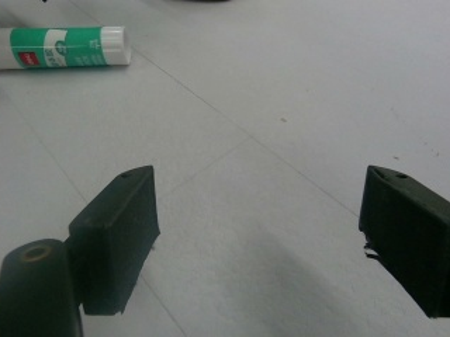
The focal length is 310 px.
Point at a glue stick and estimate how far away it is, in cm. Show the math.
Location: (9, 48)
Edges: (48, 29), (49, 67)
Apparent span = sqrt((49 - 48)^2 + (67 - 29)^2) = 38 px
True span: about 2.4 cm
Depth = focal length * true span / apparent span = 310 * 2.4 / 38 = 19.6 cm
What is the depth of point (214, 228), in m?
0.14
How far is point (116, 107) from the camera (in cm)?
19.1
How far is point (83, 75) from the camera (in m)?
0.21
